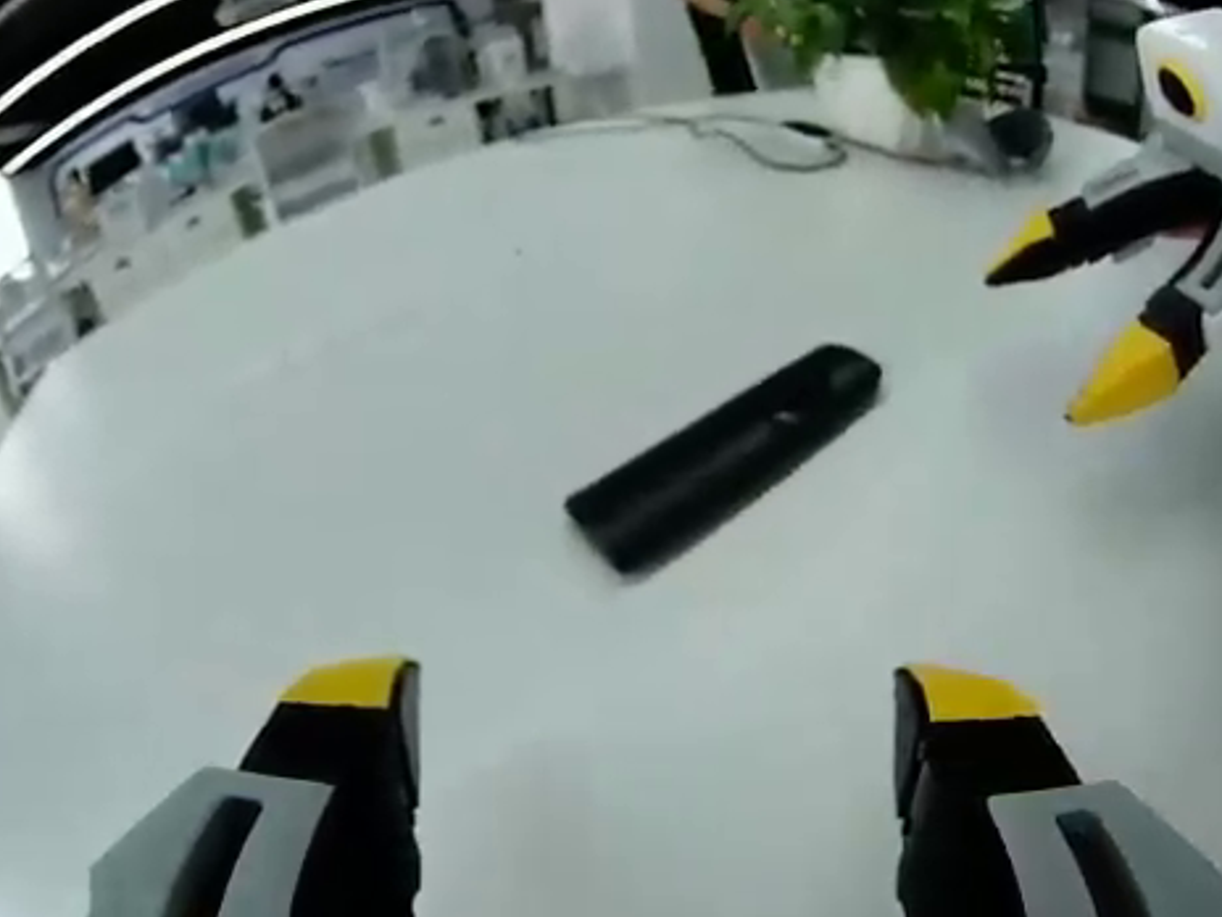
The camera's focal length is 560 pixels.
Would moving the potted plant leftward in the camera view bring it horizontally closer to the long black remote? yes
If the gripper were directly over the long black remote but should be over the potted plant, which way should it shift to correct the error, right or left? right
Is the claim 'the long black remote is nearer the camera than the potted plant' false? no
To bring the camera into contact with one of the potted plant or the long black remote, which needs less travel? the long black remote
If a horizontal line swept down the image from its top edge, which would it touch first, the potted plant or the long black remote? the potted plant
